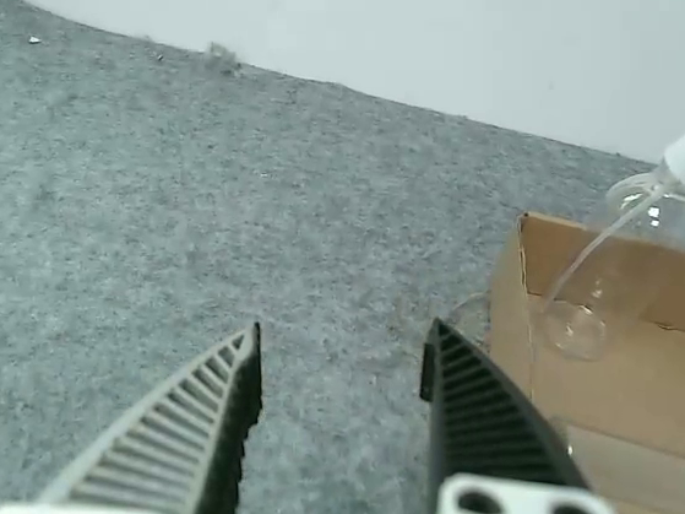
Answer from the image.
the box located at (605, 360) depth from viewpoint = 12.6 in
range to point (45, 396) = 9.5 in
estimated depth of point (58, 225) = 12.2 in
